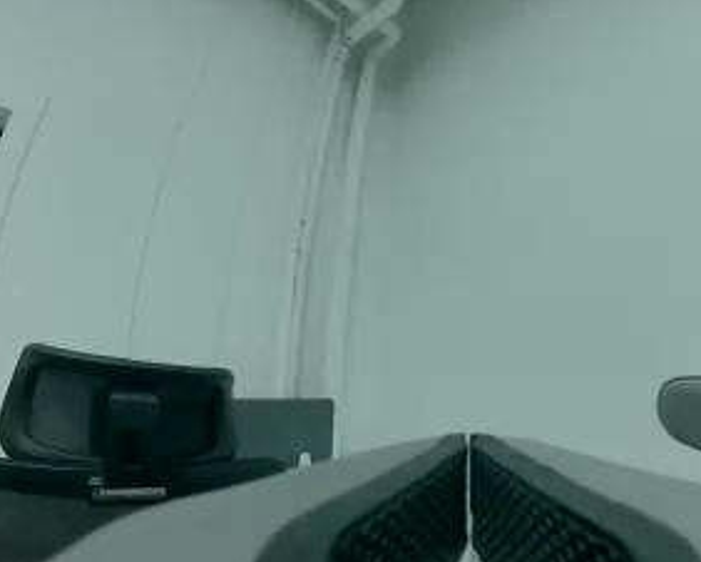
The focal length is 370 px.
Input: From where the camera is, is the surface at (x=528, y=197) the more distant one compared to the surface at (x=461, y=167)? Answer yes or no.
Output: No
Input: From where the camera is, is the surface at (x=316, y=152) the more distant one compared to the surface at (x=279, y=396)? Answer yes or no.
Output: Yes
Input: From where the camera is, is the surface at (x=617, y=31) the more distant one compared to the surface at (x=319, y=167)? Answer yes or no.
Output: No
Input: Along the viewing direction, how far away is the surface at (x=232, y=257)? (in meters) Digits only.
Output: 1.42
